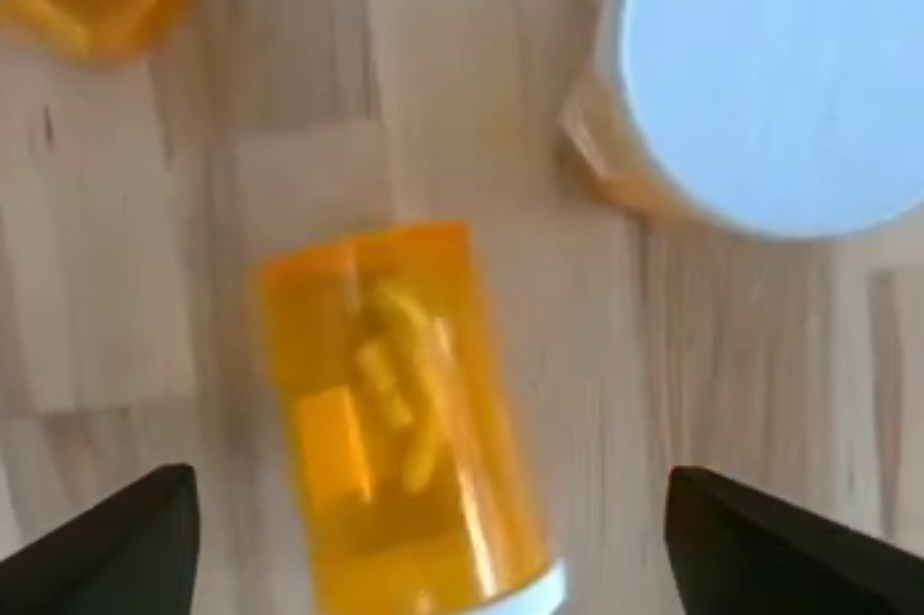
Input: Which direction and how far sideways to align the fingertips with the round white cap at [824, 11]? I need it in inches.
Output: About 1.7in right, I think.
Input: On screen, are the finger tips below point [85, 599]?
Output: No.
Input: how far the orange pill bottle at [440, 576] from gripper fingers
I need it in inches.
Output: It measures 1.1in.
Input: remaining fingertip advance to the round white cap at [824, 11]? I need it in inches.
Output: Something like 0.4in.
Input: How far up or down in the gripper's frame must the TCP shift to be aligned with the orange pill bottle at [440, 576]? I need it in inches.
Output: It's 0.9in down.
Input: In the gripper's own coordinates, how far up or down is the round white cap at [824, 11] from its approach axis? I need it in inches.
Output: The gripper should go 2.3in up.
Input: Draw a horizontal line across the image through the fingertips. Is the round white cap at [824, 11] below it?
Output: No.
